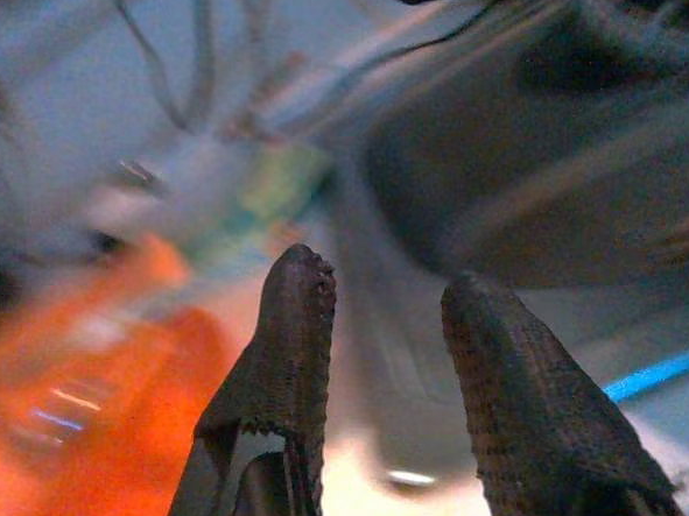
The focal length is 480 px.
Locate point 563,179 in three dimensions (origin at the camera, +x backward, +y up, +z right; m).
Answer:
(-0.486, 0.081, 0.229)

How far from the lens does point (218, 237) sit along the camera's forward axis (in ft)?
1.18

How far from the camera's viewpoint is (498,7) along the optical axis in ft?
1.55

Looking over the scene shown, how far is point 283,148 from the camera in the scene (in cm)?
42.2

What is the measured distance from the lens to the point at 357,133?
408mm

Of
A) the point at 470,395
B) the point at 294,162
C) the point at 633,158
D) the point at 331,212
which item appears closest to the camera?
the point at 470,395

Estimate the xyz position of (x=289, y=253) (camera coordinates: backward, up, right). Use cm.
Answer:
(-9.9, 0.1, -1.1)

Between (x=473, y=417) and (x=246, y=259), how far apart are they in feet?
0.85

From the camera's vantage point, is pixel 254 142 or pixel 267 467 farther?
pixel 254 142

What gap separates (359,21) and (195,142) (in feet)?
0.71

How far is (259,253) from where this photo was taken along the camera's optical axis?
12.53 inches

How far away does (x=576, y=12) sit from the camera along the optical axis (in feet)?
1.40

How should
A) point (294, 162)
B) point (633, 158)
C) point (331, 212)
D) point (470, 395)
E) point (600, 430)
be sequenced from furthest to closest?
1. point (633, 158)
2. point (294, 162)
3. point (331, 212)
4. point (470, 395)
5. point (600, 430)

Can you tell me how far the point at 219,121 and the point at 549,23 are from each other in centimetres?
33.3

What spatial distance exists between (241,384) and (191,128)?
479 millimetres

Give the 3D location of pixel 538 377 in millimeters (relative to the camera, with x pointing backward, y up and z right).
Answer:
(-64, -17, 27)

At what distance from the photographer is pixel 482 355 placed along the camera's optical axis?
0.08 m

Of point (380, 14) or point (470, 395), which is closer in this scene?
point (470, 395)

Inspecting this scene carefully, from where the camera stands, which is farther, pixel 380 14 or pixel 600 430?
pixel 380 14

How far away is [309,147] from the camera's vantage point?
0.40 meters

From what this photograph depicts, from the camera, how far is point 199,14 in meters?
0.45

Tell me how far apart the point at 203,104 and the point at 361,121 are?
0.18m
